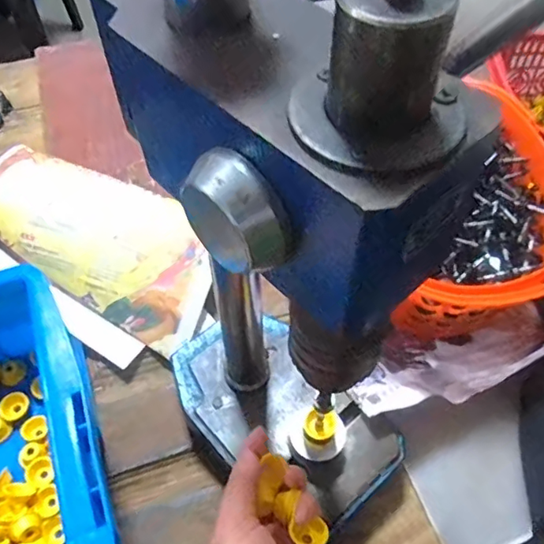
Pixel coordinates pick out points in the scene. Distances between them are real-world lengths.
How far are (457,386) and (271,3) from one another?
0.367 metres

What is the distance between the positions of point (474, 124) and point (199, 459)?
39.1 cm

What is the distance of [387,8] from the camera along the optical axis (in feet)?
0.445

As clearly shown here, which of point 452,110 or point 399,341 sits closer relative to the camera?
point 452,110

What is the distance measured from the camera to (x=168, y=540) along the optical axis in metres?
0.432

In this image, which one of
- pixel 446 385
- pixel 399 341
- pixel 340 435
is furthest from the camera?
pixel 399 341

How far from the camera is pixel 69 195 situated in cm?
57.0

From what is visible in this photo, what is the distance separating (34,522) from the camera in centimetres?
41.3

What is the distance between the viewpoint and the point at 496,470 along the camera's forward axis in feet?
1.520

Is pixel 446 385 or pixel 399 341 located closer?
pixel 446 385

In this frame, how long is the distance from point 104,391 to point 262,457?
20.8 cm

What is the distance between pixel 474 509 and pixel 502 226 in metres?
0.246

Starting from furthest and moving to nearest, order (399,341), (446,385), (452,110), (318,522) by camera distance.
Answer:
(399,341) > (446,385) > (318,522) > (452,110)

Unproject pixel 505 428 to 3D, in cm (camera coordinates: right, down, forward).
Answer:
(20.7, 13.9, 47.7)

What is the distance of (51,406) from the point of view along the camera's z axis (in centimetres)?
37.7

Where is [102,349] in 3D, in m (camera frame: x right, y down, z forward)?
(-0.163, 0.075, 0.517)

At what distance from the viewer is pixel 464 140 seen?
16.2cm

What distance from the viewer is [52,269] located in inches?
21.37

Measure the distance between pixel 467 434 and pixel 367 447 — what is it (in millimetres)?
108

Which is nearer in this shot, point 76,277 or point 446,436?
point 446,436

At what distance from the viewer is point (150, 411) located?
49.9 centimetres

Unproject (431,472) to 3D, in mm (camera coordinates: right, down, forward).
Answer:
(137, 172, 463)

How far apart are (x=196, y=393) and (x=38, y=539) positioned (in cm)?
15.9
